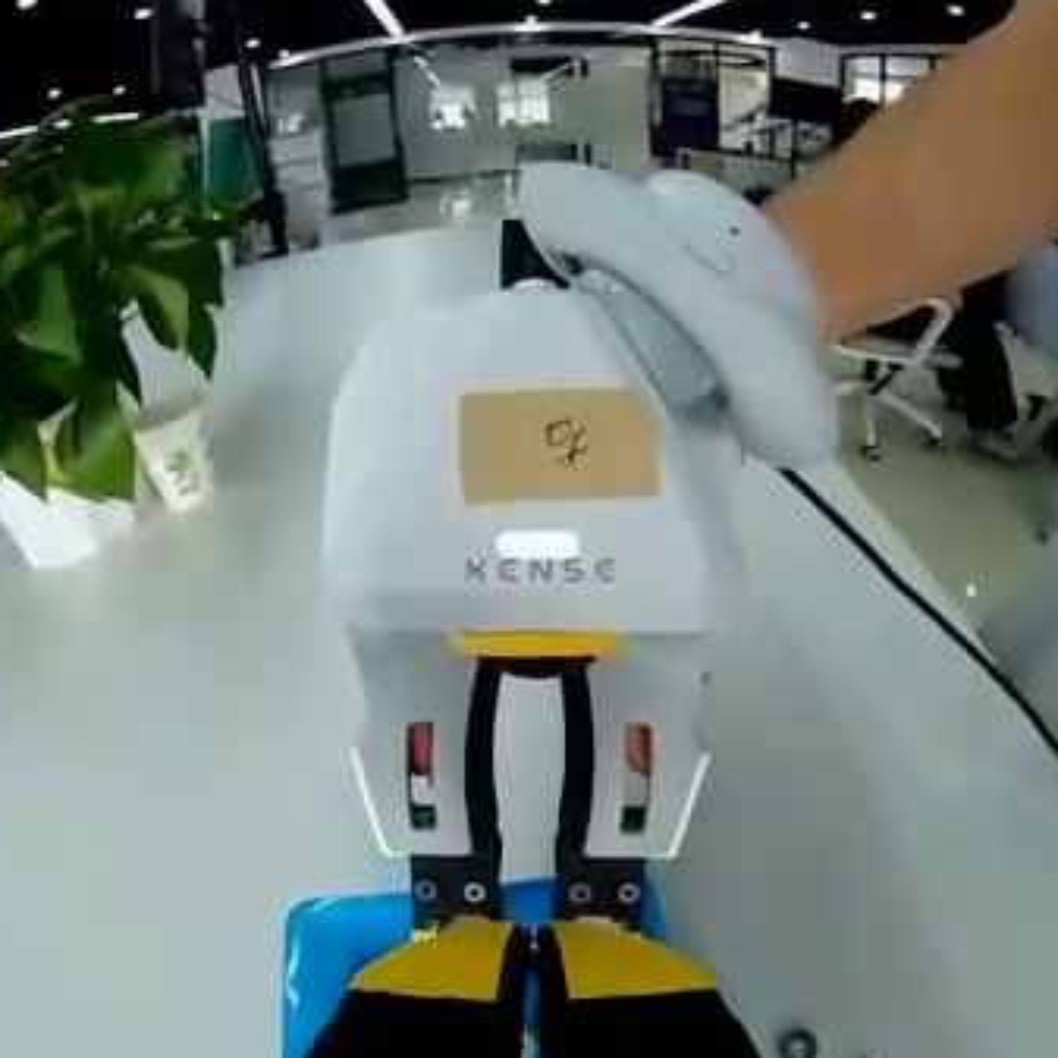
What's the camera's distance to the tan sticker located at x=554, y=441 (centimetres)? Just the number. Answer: 8.6
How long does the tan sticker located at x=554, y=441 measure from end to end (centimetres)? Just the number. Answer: 2.6
